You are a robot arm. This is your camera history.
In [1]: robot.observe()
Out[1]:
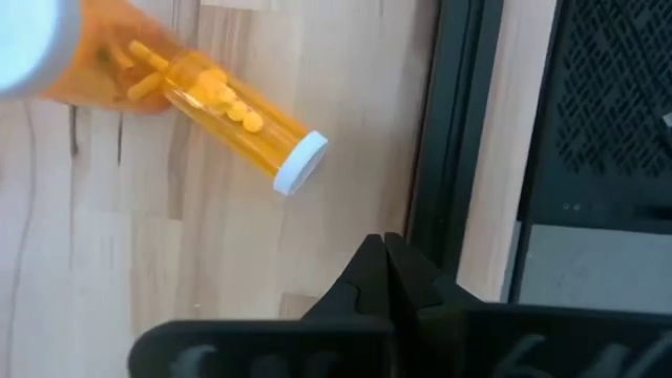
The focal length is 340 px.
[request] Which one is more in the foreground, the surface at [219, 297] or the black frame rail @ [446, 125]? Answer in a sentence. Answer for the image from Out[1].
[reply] The nearer one is the black frame rail @ [446, 125].
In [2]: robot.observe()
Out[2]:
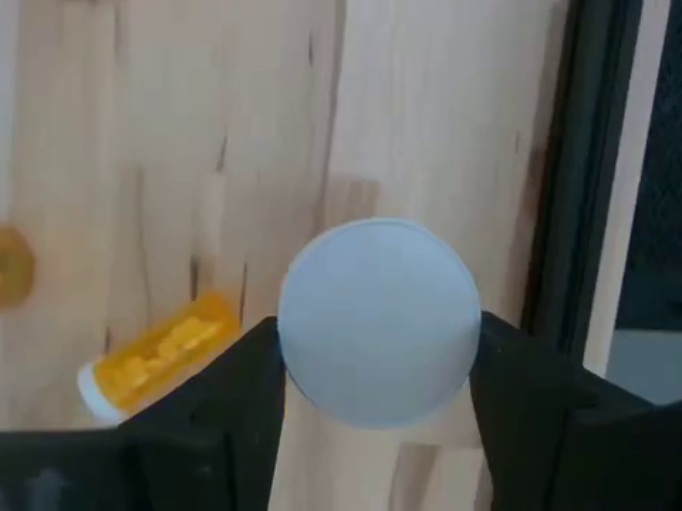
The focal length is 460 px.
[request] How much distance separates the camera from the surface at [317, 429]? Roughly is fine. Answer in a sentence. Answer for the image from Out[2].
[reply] That's 8 inches.
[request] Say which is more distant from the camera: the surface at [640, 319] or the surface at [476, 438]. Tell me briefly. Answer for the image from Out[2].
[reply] the surface at [640, 319]
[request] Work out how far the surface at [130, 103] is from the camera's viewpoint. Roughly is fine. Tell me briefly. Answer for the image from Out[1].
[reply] 5 inches.
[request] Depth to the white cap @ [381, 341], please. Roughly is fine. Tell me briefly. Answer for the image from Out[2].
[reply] Maybe 4 inches.
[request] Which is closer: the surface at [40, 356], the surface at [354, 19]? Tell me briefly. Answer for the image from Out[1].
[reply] Looks like the surface at [354, 19].
